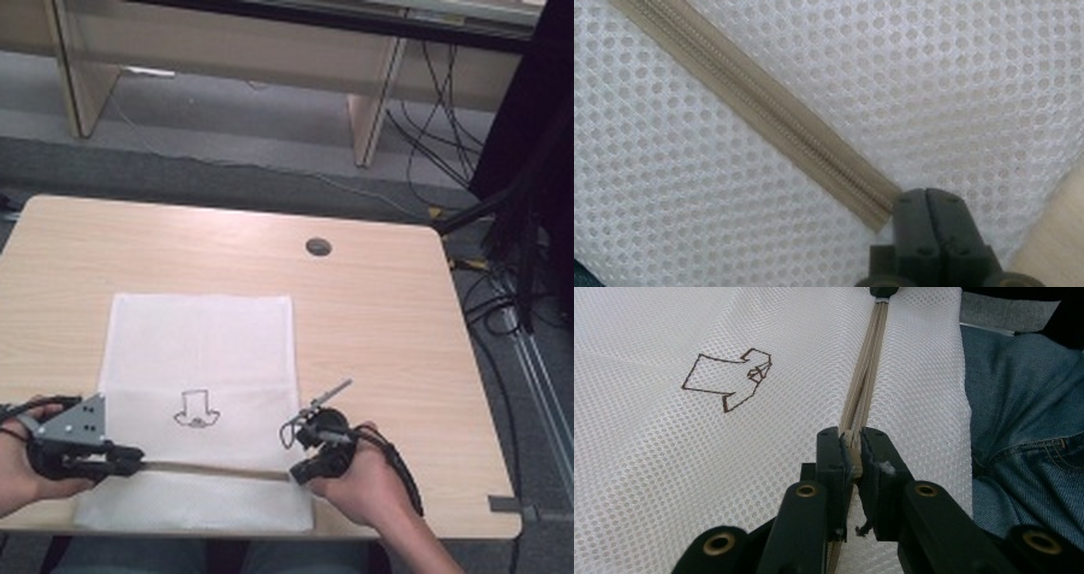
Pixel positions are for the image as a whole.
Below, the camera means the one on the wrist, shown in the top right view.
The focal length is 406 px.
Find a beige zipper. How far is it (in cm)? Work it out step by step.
Pixel: (736, 88)
Endpoints: (726, 103), (759, 65)
Size in the image = √((759 - 726)² + (103 - 65)²) = 50 px
Real size ≈ 1.4 cm
Depth = focal length · real size / size in the image = 406 · 1.4 / 50 = 11.4 cm
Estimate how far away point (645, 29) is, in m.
0.114
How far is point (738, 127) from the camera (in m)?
0.112
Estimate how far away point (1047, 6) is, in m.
0.107
